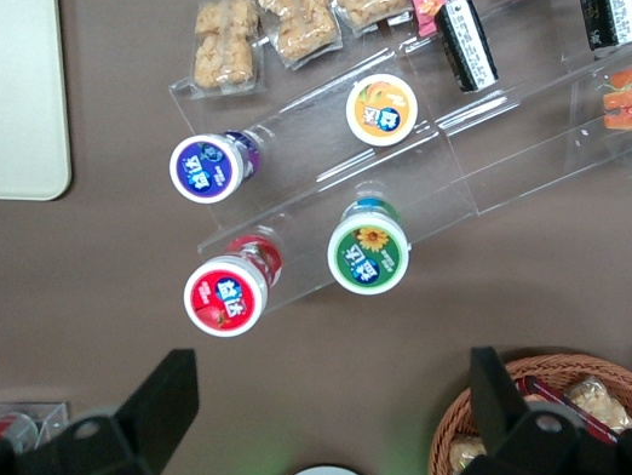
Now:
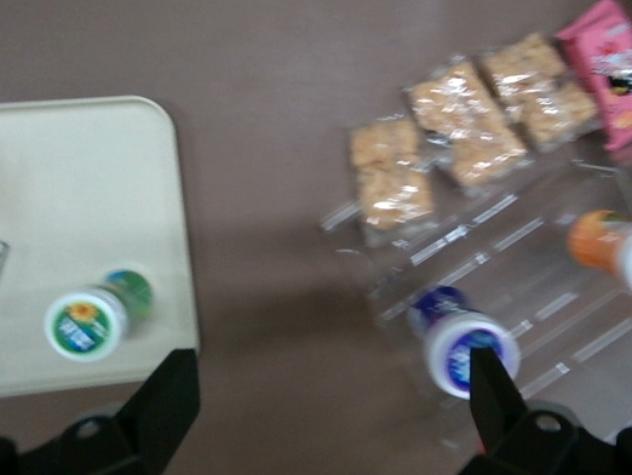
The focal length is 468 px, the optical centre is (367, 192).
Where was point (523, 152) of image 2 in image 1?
[333, 28]
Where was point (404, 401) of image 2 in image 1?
hidden
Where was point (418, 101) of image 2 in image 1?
out of view
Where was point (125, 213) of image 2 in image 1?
[16, 61]
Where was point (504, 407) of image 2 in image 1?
on the gripper
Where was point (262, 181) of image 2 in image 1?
[127, 44]
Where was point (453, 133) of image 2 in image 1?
[281, 11]
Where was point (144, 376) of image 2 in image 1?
[27, 200]
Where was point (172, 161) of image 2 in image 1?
[54, 20]
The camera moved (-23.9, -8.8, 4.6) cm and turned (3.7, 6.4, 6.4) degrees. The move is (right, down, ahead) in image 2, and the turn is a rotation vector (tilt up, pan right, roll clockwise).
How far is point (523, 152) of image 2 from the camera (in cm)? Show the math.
In image 1: (333, 28)
Lens distortion: small
Corrected for the turn = (333, 28) rotated by (-3.7, -6.4, -6.4) degrees = (265, 66)
Shift in x = 265 - 523 = -258 px
Pixels from centre = 265 - 367 = -102 px
Depth = (focal length * move right - pixels from centre * move ahead) / shift = (468 * (-23.9) - (-102) * 4.6) / (-258) = (-11185.2 - (-469.2)) / (-258) = -10716 / (-258) = 41.5 cm
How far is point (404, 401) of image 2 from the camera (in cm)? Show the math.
In image 1: hidden, so can't triangulate
Estimated depth ~ 48.3 cm
